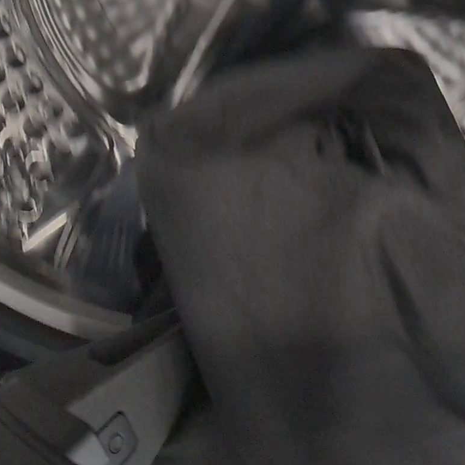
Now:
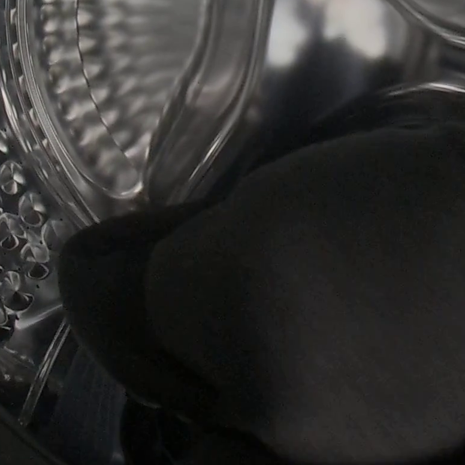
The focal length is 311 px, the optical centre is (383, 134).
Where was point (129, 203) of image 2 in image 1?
[134, 98]
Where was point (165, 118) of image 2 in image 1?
[167, 16]
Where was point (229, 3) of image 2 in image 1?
out of view
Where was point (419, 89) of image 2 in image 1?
out of view
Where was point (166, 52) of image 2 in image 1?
out of view
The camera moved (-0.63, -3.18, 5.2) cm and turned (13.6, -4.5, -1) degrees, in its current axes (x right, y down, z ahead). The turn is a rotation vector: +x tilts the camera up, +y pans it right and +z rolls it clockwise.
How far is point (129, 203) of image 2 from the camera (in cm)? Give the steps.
Same point in image 1: (134, 98)
Lens distortion: too large to triangulate
Depth ≈ 19.3 cm
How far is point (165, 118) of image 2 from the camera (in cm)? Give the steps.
Same point in image 1: (167, 16)
Lens distortion: too large to triangulate
Depth ≈ 17.4 cm
